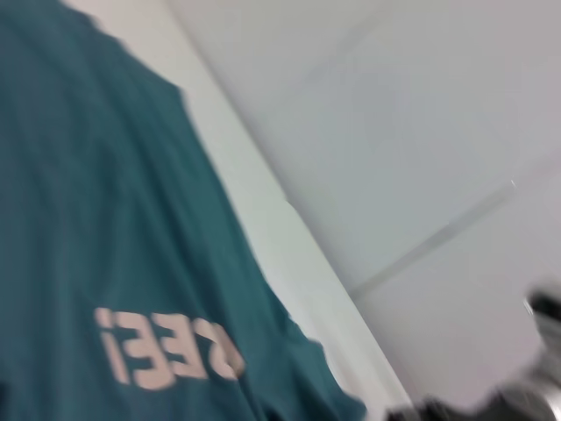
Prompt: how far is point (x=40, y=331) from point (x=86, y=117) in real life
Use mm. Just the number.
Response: 260

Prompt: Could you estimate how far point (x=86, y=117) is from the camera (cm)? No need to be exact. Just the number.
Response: 49

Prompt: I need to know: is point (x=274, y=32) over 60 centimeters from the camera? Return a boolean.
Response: True

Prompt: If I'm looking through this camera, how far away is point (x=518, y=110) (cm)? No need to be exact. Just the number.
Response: 88

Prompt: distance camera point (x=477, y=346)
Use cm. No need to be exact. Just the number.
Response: 85

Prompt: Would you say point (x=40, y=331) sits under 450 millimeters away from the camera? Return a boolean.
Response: True

